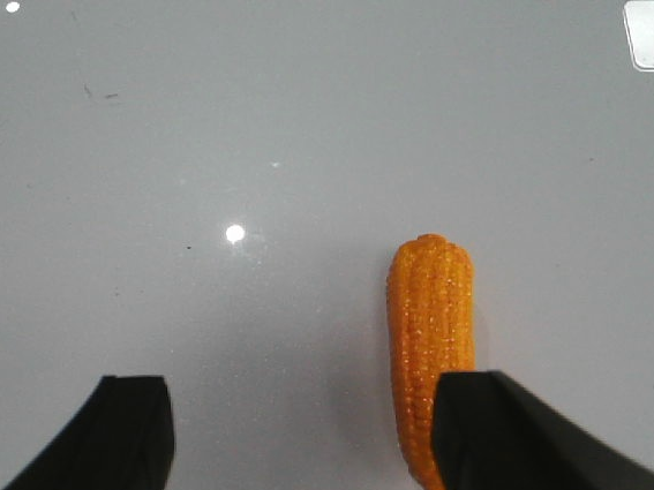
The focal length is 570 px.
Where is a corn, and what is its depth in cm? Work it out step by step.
Pixel: (429, 277)
Edge pixels: (391, 367), (473, 366)
Apparent span = sqrt((473 - 391)^2 + (367 - 366)^2) = 82 px
Physical span: about 4.0 cm
Depth = focal length * physical span / apparent span = 570 * 4.0 / 82 = 27.8 cm
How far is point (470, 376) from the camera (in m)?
0.108
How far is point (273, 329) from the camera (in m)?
0.344
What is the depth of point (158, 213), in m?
0.392
